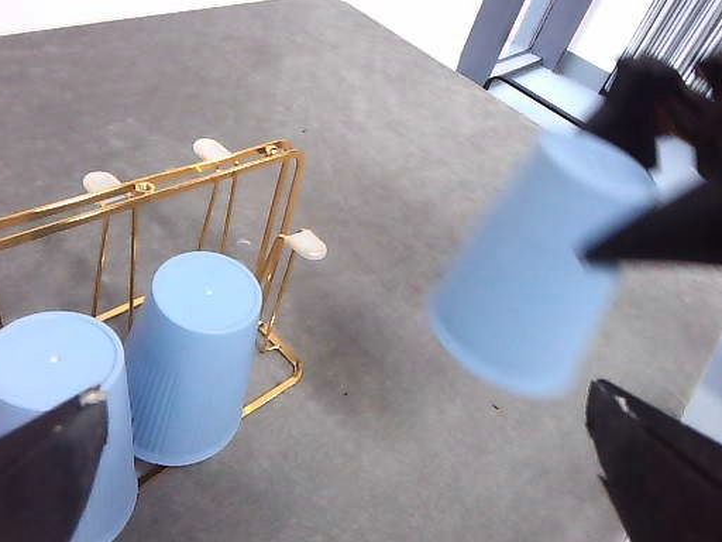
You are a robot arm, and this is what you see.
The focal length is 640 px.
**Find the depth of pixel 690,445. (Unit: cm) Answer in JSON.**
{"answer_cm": 9}

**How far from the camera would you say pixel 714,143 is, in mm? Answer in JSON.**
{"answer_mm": 282}

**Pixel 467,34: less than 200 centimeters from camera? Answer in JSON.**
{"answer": true}

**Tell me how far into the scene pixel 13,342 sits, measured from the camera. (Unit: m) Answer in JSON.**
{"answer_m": 0.27}

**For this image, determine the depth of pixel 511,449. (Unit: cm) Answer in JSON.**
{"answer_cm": 51}

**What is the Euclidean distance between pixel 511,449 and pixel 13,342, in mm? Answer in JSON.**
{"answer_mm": 373}

